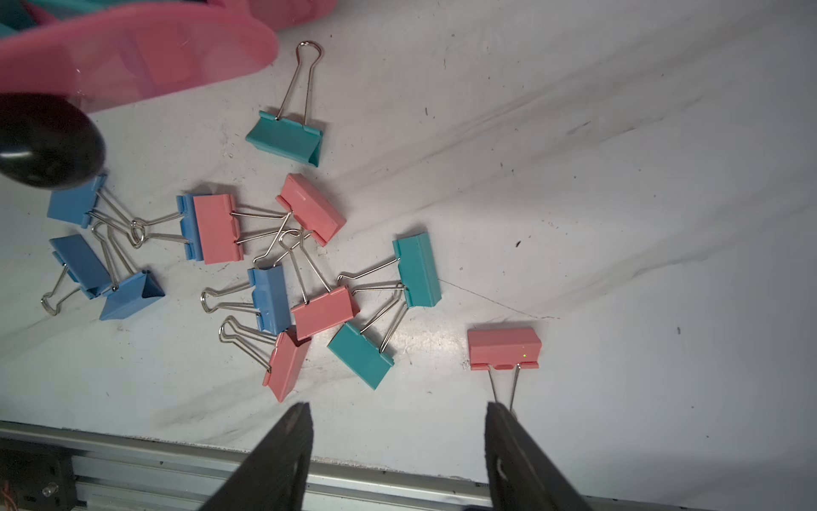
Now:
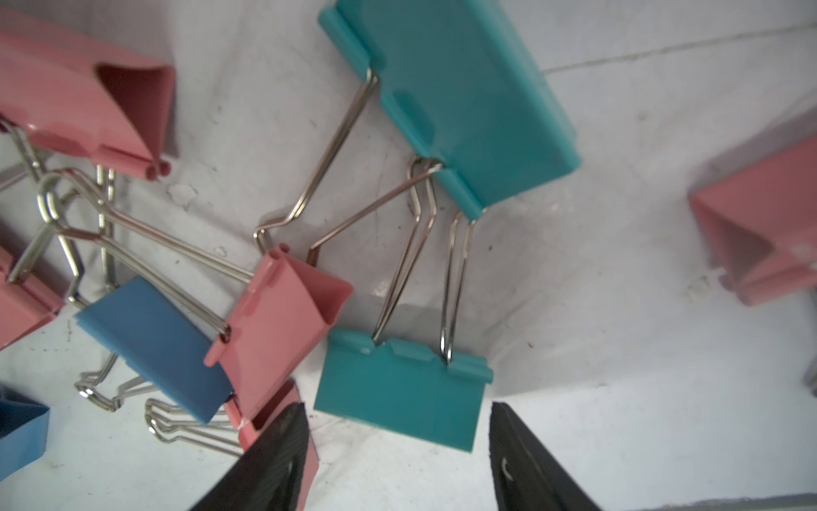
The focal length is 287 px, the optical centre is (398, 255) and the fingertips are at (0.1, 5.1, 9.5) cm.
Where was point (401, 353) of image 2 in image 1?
[367, 341]
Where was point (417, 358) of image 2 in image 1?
[371, 346]
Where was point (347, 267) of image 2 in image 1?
[362, 302]
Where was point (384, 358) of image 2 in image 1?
[360, 340]
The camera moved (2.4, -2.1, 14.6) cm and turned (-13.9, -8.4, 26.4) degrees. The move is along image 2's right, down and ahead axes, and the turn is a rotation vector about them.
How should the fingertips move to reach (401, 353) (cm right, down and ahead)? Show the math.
Same point in image 1: (367, 341)
Lens distortion: small, but non-square pixels can throw off triangulation
Depth by eye ~ 8.5 cm
Right of the camera ~ 0.1 cm
Down from the camera ~ 2.7 cm
Offset = (right, down, depth) - fingertips = (0.1, 2.7, 8.5) - (0.1, 5.1, 9.5) = (0.0, -2.4, -1.0) cm
Between the fingers? no
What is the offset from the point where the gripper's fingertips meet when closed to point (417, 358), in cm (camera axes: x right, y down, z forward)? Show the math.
Same point in image 1: (371, 346)
Lens distortion: small
With the camera's turn undone = (371, 346) rotated by (13.9, 8.4, -26.4) degrees = (438, 269)
Disparity in y = 269 - 358 = -89 px
Pixels from centre = 269 - 255 = 14 px
Depth = (focal length * move down - pixels from centre * move ahead) / disparity = (287 * (-2.1) - 14 * 14.6) / (-89) = (-602.7 - 204.4) / (-89) = -807.1 / (-89) = 9.1 cm
Right of the camera ~ 0.6 cm
Down from the camera ~ 3.0 cm
Offset = (right, down, depth) - fingertips = (0.6, 3.0, 9.1) - (0.1, 5.1, 9.5) = (0.5, -2.1, -0.4) cm
Between the fingers? no
